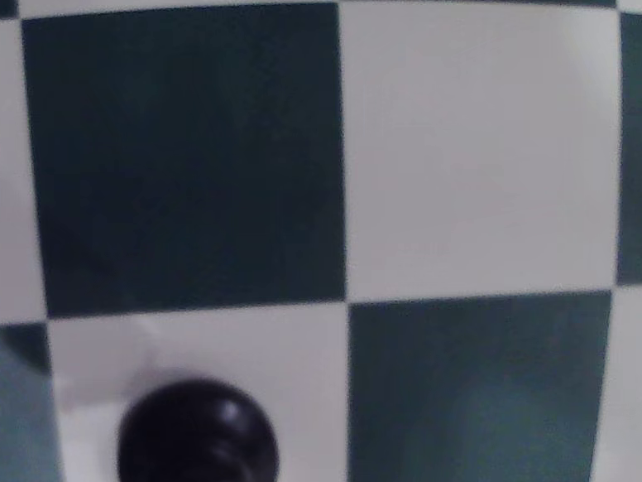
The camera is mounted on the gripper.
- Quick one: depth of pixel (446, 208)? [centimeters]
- 13 cm
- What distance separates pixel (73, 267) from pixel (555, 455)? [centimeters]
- 7 cm
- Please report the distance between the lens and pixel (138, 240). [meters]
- 0.12 m
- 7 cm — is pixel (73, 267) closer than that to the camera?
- no
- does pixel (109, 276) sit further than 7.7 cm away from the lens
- yes
